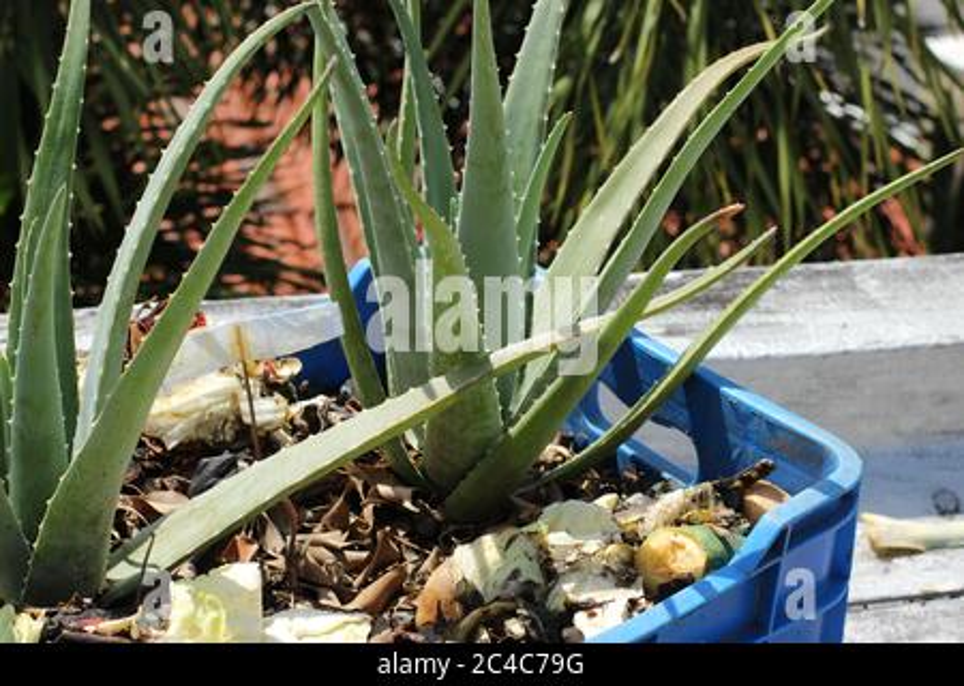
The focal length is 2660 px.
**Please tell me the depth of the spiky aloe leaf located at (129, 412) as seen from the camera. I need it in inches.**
Estimated at 56.2 inches.

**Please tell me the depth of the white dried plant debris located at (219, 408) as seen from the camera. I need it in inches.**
Estimated at 69.2 inches.

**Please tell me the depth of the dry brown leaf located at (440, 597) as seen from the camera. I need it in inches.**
Estimated at 60.3 inches.

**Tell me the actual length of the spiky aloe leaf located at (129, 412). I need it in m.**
Best guess, 0.325 meters.

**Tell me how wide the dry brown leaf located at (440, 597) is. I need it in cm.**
About 2.5 centimeters.

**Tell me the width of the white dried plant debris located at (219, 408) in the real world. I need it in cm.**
The white dried plant debris located at (219, 408): about 4.5 centimeters.

